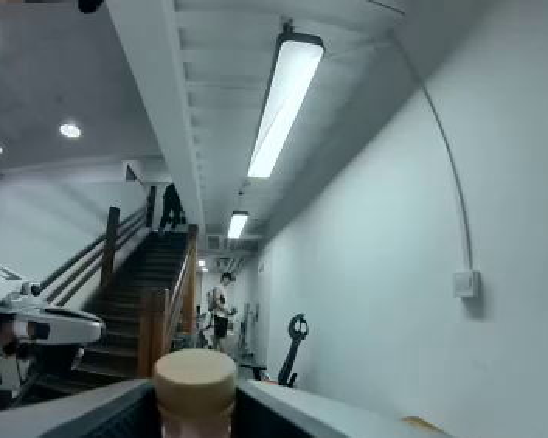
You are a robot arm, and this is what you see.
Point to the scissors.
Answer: No scissors in this image
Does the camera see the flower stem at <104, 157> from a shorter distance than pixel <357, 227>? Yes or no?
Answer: Not visible
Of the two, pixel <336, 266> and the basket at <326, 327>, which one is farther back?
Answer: No basket visible
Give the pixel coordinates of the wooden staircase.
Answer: <142, 272>
